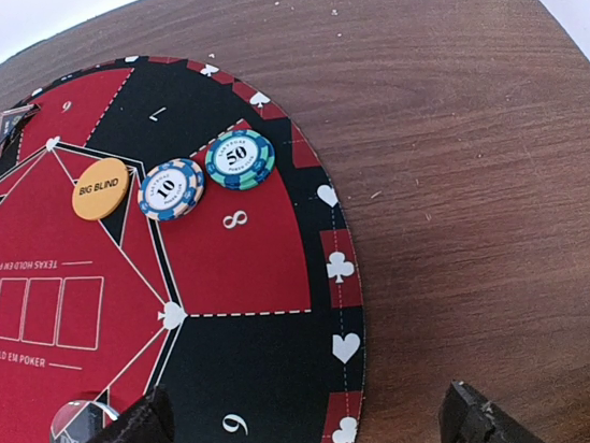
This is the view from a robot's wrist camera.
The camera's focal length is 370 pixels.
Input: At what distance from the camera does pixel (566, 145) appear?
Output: 196 millimeters
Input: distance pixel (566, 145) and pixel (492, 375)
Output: 161 millimeters
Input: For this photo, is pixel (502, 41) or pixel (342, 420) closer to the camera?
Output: Pixel (342, 420)
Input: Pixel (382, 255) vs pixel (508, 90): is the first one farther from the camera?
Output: No
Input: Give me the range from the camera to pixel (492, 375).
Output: 151 millimeters
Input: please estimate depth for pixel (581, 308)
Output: 154 millimeters
